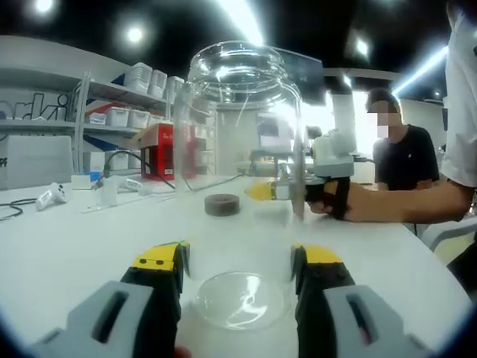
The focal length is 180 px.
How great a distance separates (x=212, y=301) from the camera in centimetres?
10.3

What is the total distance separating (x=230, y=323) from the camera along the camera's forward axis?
0.088 meters

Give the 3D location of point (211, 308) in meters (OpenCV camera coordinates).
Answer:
(-0.018, 0.088, 0.097)

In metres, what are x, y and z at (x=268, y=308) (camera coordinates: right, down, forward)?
(0.020, 0.088, 0.097)

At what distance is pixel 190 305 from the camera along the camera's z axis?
10.8 cm

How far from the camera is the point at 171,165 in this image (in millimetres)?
725

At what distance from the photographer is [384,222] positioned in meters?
0.228

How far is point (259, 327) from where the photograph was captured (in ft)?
0.280

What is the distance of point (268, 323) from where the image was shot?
89 millimetres

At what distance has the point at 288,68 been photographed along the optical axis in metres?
0.850

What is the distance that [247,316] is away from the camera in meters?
0.092
